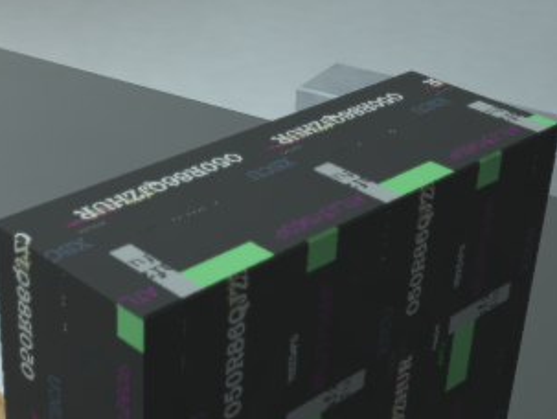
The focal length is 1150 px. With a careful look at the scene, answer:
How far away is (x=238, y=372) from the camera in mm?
280

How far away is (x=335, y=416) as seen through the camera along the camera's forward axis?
0.322 meters

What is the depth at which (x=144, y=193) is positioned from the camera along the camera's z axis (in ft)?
0.980

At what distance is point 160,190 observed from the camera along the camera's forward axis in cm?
30.1

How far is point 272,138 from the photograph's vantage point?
1.097 ft

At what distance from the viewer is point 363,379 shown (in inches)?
12.81

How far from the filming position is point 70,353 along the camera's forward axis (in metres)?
0.274

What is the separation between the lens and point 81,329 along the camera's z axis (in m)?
0.267

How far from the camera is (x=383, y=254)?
1.013 ft
